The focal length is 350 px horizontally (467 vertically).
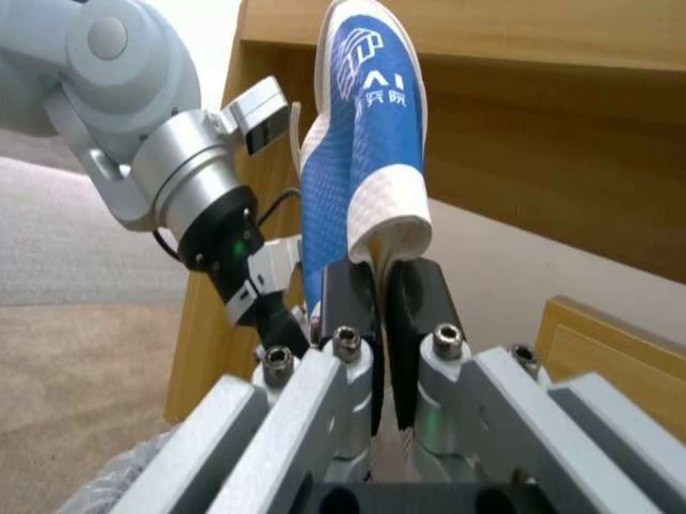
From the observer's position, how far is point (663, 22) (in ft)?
1.01

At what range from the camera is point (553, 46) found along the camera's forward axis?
357 millimetres

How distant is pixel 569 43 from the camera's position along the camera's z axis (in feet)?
1.14

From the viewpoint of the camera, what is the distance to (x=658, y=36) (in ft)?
1.02

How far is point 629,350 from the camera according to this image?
1.006 feet

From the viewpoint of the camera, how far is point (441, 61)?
43.7 centimetres

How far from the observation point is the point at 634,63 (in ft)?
1.04

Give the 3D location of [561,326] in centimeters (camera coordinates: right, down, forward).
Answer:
(21.3, 5.2, 33.8)

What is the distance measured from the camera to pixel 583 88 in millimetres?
381

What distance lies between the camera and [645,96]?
348 millimetres
